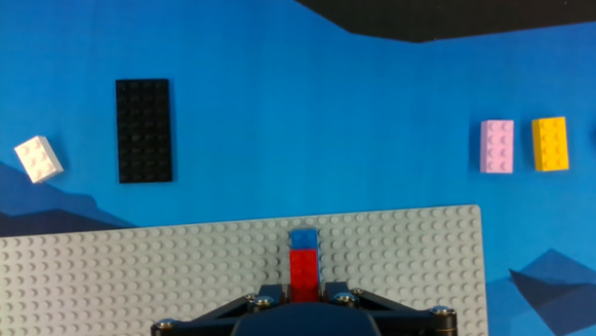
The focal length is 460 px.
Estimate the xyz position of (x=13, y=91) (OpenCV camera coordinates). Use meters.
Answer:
(-0.178, -0.048, 0.295)

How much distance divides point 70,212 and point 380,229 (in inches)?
7.69

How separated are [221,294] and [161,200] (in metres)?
0.07

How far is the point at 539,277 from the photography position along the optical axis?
293 millimetres

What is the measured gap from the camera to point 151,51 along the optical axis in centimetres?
29.4

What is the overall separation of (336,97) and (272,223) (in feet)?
0.29

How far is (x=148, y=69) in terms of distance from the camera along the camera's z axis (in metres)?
0.29

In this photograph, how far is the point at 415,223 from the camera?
29.2 cm

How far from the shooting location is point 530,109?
0.29m

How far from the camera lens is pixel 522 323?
0.961 feet

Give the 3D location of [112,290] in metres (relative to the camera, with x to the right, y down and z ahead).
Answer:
(-0.116, 0.076, 0.294)

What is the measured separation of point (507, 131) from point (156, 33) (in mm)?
226

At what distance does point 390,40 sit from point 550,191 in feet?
0.46

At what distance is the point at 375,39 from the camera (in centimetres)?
29.3

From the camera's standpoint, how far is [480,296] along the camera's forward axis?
291 millimetres

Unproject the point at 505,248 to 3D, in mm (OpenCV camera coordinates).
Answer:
(132, 51, 293)

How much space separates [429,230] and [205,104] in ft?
0.53

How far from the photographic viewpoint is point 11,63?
0.968 feet
